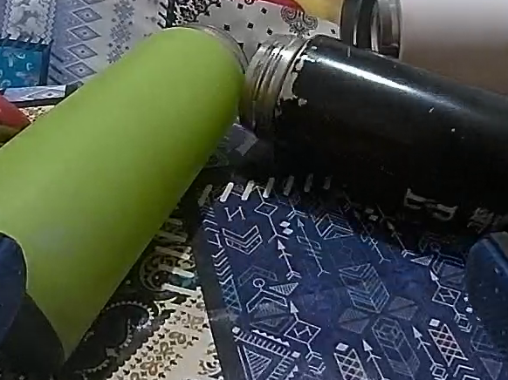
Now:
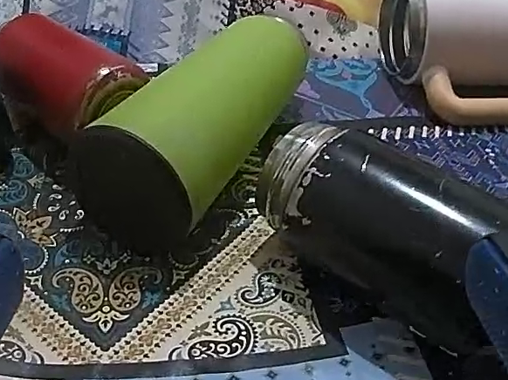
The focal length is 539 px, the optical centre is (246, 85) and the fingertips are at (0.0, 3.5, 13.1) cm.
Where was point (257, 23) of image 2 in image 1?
[181, 41]
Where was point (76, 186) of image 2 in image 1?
out of view
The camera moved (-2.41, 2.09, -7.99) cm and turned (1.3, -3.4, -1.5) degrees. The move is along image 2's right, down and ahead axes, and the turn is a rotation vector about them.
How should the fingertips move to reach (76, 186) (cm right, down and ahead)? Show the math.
Same point in image 1: out of view, so can't triangulate
Depth ≈ 23.0 cm
Right of the camera ≈ -7.6 cm
Down from the camera ≈ 4.5 cm
From the fingertips = (right, down, depth) − fingertips = (-7.6, 4.5, 23.0) − (0.0, 3.5, 13.1) = (-7.6, 1.0, 9.9) cm
Is that point where the fingertips would close? no
